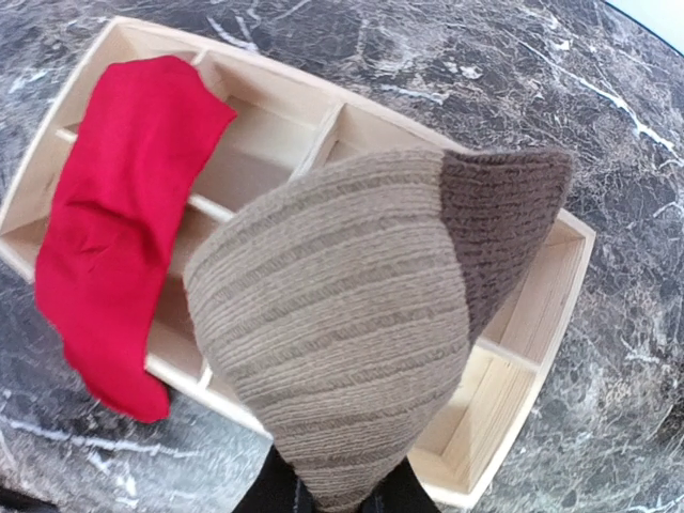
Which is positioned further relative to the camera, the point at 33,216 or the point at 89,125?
the point at 33,216

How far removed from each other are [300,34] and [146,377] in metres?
0.23

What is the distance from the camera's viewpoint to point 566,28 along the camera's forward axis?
23.2 centimetres

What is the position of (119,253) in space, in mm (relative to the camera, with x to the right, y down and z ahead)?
(-92, -2, 140)

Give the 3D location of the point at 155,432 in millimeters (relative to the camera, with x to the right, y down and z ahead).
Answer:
(-112, 111, 197)

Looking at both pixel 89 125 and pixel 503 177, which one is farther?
pixel 89 125

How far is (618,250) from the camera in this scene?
21.6 centimetres

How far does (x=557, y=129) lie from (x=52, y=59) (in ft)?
1.34

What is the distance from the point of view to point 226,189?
0.21 m

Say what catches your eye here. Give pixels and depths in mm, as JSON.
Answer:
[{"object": "wooden tray", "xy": [513, 422], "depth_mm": 151}, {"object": "tan-brown sock", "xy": [342, 321], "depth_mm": 54}]

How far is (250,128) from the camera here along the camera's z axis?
0.21 metres

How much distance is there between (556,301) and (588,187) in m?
0.12

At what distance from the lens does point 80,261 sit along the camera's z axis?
0.14m

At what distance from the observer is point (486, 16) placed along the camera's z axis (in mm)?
229

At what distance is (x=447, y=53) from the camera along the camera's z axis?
22.4cm

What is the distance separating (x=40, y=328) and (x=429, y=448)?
0.892 feet

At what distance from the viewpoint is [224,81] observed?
0.652 ft

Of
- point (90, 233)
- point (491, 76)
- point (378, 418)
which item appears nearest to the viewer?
point (378, 418)
